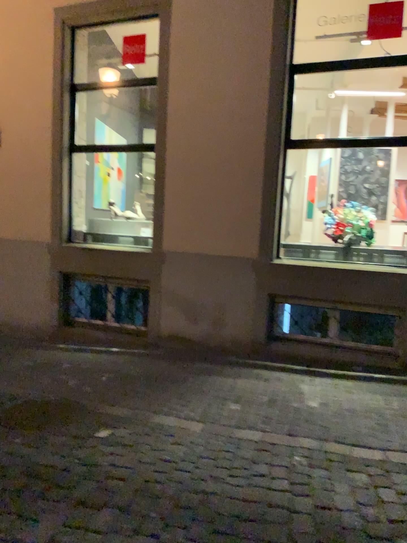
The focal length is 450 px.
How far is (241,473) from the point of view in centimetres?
280

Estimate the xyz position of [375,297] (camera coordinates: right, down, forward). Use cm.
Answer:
(188, 34, 491)

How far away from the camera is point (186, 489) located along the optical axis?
2596 millimetres

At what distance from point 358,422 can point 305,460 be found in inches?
31.9

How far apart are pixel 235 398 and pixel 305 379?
2.85ft

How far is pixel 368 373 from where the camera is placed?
4.70 metres

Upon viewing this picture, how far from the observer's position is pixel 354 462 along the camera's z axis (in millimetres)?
2955

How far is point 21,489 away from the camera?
8.54 ft

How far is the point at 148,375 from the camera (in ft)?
15.9

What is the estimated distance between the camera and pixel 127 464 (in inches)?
114

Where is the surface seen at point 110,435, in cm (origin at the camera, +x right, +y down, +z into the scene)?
(-69, 127, 337)

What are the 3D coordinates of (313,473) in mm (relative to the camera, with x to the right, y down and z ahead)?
(693, 1295, 2812)

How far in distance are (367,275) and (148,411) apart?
8.91 ft

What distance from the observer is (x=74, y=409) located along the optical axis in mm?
3930

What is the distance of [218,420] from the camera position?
11.9ft
